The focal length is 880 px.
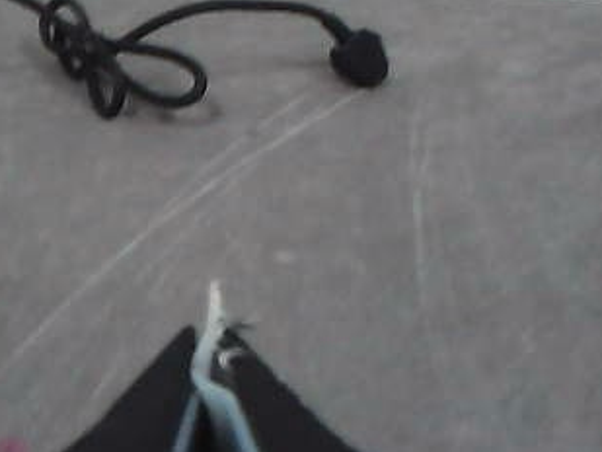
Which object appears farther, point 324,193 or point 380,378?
point 324,193

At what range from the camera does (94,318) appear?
1.133 feet

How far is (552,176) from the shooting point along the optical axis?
48.1 centimetres

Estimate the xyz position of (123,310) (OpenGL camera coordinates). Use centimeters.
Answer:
(-7.1, -3.4, -35.1)

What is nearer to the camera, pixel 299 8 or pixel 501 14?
pixel 299 8

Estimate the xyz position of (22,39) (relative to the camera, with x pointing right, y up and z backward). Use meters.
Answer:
(-0.191, 0.128, -0.583)

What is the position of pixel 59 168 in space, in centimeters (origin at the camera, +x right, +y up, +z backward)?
(-12.4, 2.9, -44.1)

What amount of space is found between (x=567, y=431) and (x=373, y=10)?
44.1cm

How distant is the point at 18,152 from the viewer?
45.1 cm

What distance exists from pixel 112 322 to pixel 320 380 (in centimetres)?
8.5

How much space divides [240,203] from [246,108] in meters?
0.11

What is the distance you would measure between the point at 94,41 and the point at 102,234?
0.494 feet

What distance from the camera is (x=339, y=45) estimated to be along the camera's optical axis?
1.831 feet

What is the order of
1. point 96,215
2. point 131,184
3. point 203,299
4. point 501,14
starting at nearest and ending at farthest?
point 203,299 → point 96,215 → point 131,184 → point 501,14

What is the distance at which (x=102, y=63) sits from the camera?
49.0 centimetres

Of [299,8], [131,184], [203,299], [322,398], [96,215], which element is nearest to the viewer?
[322,398]

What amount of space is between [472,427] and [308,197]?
0.16m

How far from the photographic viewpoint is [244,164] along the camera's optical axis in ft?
1.52

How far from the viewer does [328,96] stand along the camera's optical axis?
0.55m

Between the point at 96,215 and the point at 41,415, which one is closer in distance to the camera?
the point at 41,415

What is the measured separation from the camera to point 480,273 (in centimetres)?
39.9

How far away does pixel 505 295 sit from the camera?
38.7 cm

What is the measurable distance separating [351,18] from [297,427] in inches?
23.81
